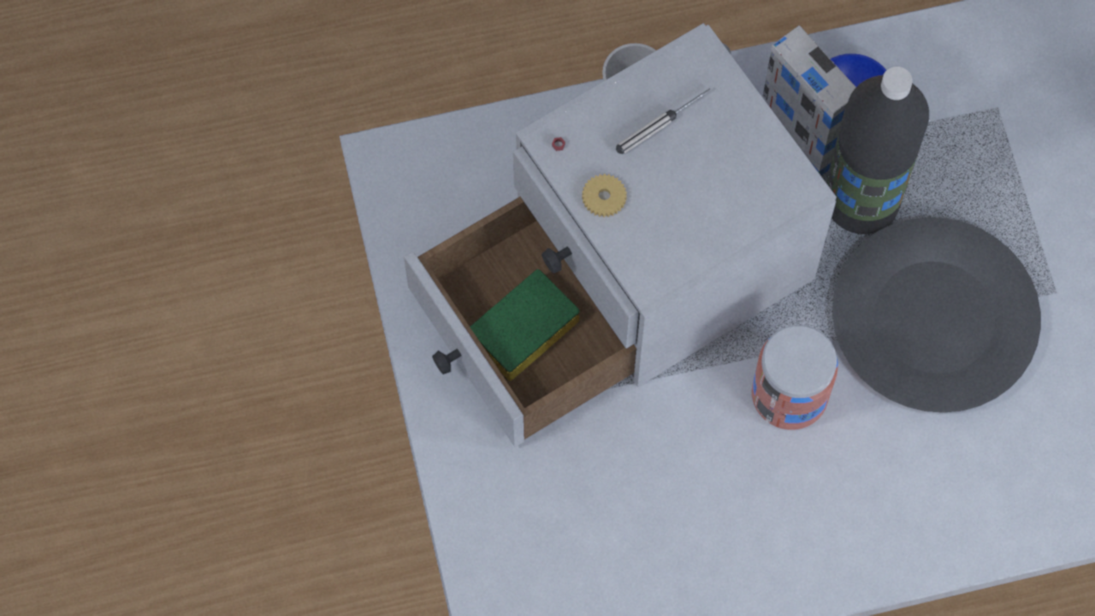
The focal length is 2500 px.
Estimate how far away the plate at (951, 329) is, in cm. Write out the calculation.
Real size ≈ 23.2 cm
Edges: (863, 241), (1009, 388)
Size in pixels = √((1009 - 863)² + (388 - 241)²) = 207 px
Depth = focal length · real size / size in pixels = 2500 · 23.2 / 207 = 280.2 cm
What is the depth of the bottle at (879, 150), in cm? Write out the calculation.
Real size ≈ 8.6 cm
Edges: (838, 137), (914, 162)
Size in pixels = √((914 - 838)² + (162 - 137)²) = 80 px
Depth = focal length · real size / size in pixels = 2500 · 8.6 / 80 = 268.8 cm
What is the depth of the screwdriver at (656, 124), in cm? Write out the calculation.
Real size ≈ 12.3 cm
Edges: (617, 151), (709, 89)
Size in pixels = √((709 - 617)² + (151 - 89)²) = 111 px
Depth = focal length · real size / size in pixels = 2500 · 12.3 / 111 = 277.0 cm
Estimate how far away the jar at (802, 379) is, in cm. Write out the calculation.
Real size ≈ 8.3 cm
Edges: (757, 365), (831, 389)
Size in pixels = √((831 - 757)² + (389 - 365)²) = 78 px
Depth = focal length · real size / size in pixels = 2500 · 8.3 / 78 = 266.0 cm
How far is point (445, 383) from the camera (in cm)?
278.1
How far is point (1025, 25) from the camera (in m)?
2.937
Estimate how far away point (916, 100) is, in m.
2.608
